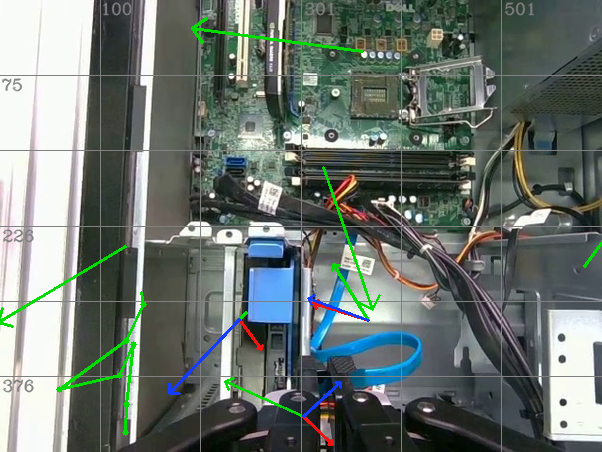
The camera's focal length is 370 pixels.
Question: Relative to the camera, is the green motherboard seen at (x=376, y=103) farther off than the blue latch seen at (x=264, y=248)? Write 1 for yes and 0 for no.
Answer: 1

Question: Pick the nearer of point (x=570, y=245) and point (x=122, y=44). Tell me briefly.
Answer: I'd say point (x=122, y=44).

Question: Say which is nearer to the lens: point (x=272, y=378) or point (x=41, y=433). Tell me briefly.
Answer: It looks like point (x=272, y=378) is nearer.

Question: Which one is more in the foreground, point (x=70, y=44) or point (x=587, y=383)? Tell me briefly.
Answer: Point (x=587, y=383).

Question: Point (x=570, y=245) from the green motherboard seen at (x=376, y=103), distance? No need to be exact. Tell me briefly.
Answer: 19 centimetres

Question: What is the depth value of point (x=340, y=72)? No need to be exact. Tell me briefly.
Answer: That's 33 centimetres.

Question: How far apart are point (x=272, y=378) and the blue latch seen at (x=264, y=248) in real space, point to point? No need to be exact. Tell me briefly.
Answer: Straight line: 6 centimetres.

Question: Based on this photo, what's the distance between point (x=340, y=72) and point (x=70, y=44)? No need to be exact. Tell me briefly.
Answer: I get 26 centimetres.

